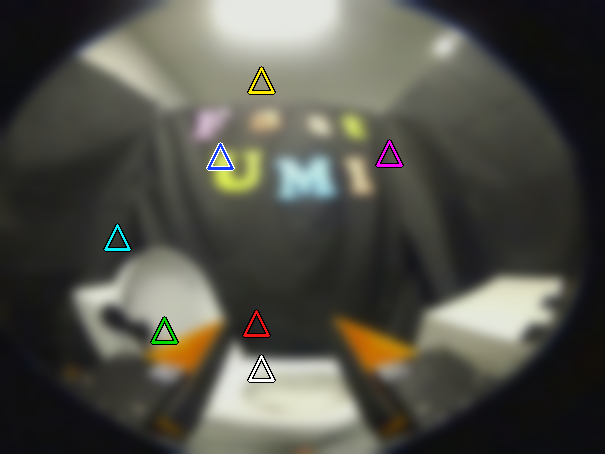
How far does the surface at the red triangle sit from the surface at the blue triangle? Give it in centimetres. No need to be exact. It comes to 114 centimeters.
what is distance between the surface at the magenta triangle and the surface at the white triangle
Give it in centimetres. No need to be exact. My estimate is 151 centimeters.
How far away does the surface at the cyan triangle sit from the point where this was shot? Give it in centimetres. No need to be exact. It's roughly 74 centimeters from the lens.
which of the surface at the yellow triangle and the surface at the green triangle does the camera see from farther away Looks like the surface at the yellow triangle.
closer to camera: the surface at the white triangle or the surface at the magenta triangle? The surface at the white triangle is the nearer one.
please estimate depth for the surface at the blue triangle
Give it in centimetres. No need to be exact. The surface at the blue triangle sits about 113 centimeters away.
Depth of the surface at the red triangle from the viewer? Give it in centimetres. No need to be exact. The surface at the red triangle sits about 99 centimeters away.
